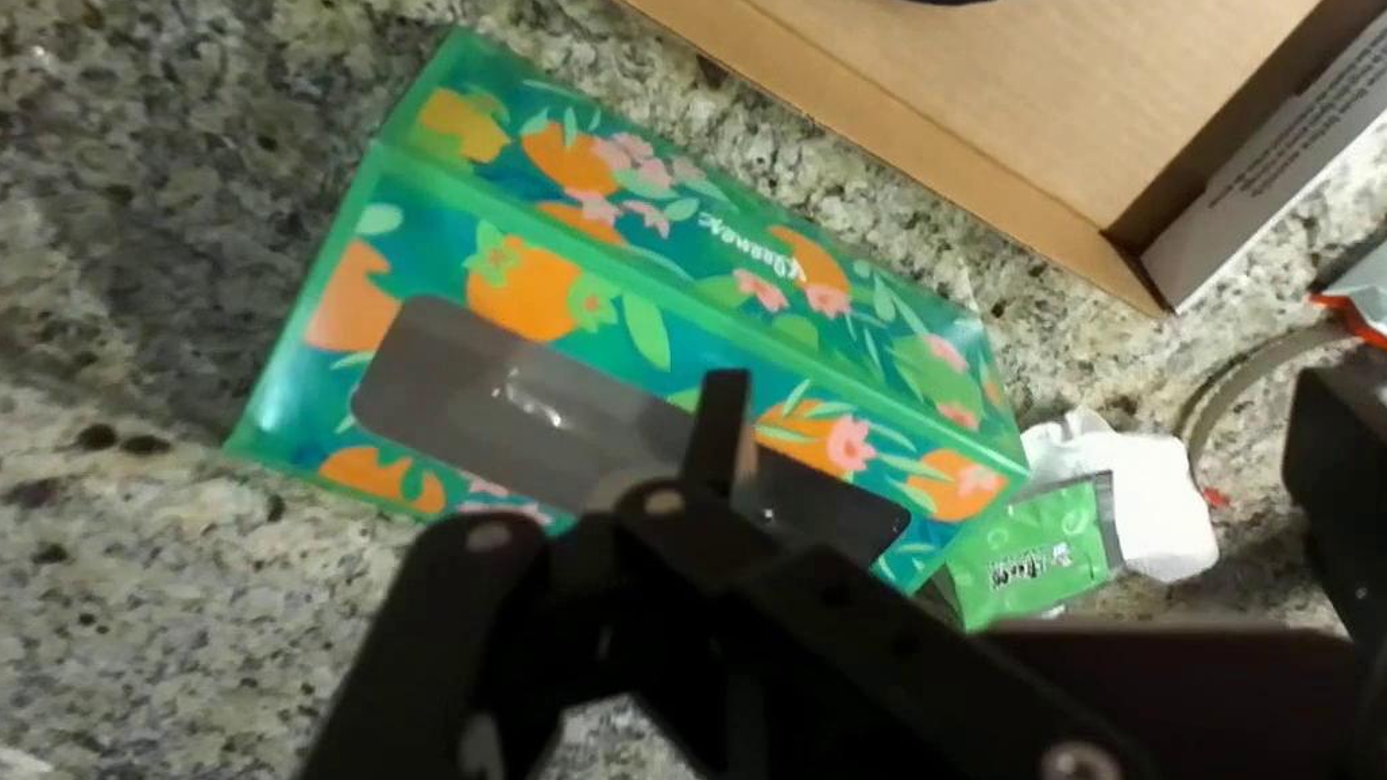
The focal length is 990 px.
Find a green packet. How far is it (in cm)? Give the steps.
Pixel: (1036, 555)
Edge pixels: (949, 592), (1111, 515)
Size in pixels = √((1111 - 949)² + (592 - 515)²) = 179 px
Real size ≈ 7.9 cm
Distance from the camera = focal length · real size / size in pixels = 990 · 7.9 / 179 = 43.7 cm
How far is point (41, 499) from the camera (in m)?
0.275
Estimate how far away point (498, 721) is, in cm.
8.8
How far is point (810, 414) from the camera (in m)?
0.312
